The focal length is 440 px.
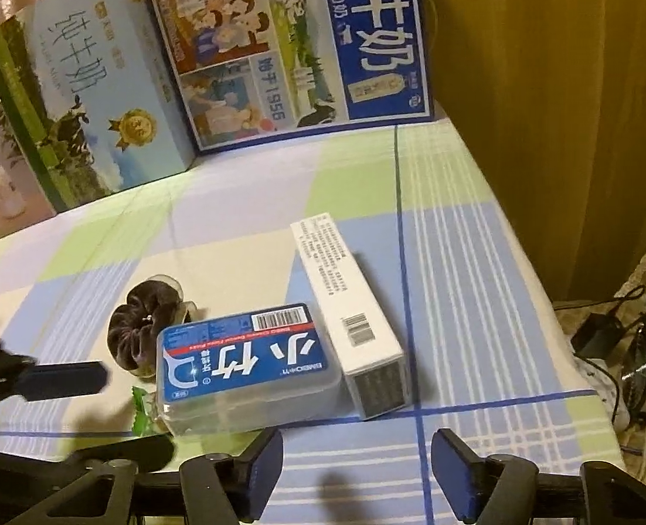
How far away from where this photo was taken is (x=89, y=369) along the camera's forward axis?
0.686 feet

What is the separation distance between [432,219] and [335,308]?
0.143m

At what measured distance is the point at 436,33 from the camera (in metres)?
0.497

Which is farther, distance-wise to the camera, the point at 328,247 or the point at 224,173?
the point at 224,173

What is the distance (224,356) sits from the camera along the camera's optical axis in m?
0.199

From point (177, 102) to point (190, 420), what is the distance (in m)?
0.406

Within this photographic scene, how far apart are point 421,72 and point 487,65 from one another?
151 mm

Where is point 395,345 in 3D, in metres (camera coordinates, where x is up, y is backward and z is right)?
(-0.035, -0.186, 0.031)

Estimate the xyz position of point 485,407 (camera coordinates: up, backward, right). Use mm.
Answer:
(-69, -194, 78)

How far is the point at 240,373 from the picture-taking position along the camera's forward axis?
7.57 inches

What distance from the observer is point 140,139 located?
18.43 inches

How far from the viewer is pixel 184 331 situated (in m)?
0.212

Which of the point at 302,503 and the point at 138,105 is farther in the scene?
the point at 138,105

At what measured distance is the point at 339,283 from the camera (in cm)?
22.5

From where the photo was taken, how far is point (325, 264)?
24.0cm

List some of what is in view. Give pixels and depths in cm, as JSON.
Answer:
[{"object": "dark scrunchie", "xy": [143, 326], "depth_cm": 24.5}, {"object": "white carton", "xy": [351, 308], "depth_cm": 20.9}]

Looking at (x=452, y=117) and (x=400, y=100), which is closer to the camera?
(x=400, y=100)

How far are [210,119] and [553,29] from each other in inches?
18.05
